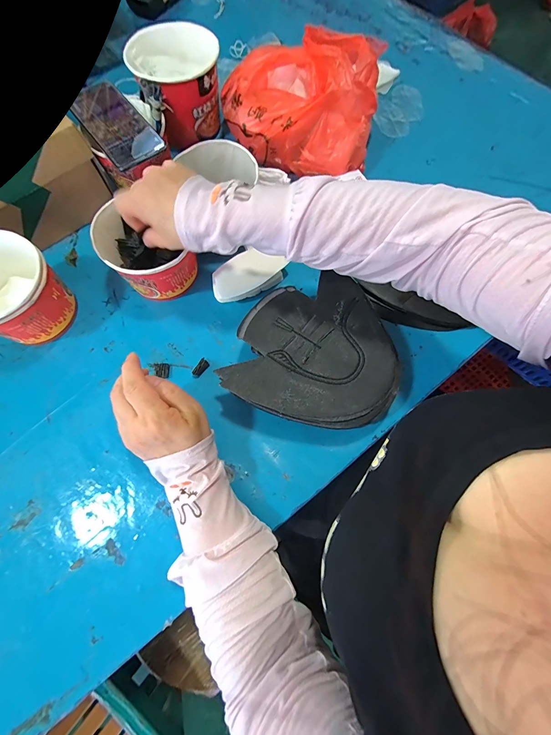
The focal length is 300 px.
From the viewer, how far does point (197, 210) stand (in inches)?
11.47

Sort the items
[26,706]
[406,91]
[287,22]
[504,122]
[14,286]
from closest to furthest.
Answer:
1. [26,706]
2. [14,286]
3. [504,122]
4. [406,91]
5. [287,22]

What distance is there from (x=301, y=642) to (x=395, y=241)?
35.2 cm

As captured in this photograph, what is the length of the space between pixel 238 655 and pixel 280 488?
0.471 ft

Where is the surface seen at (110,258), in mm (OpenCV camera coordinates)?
(-201, -133, 373)

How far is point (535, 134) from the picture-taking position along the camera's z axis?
1.661ft

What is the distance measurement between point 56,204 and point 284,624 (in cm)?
57.6

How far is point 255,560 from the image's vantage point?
0.285 m

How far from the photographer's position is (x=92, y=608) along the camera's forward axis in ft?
1.034

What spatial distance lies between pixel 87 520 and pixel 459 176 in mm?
743

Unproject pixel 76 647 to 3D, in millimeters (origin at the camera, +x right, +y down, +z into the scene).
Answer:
(-197, 277, 301)

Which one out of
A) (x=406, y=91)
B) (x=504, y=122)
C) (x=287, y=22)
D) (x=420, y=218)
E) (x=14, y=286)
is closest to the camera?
(x=420, y=218)

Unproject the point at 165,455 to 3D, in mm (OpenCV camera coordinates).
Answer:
(-105, 84, 291)

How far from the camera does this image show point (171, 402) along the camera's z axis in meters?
0.292

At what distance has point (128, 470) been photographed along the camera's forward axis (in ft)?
1.179

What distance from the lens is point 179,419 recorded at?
0.289 meters

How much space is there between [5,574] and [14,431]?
152mm

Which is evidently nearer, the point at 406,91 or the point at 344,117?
the point at 344,117

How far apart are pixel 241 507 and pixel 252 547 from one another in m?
0.037

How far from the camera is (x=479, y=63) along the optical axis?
1.912ft

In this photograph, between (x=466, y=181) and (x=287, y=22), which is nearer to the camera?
(x=466, y=181)

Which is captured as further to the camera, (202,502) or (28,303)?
(28,303)

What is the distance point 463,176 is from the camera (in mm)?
517
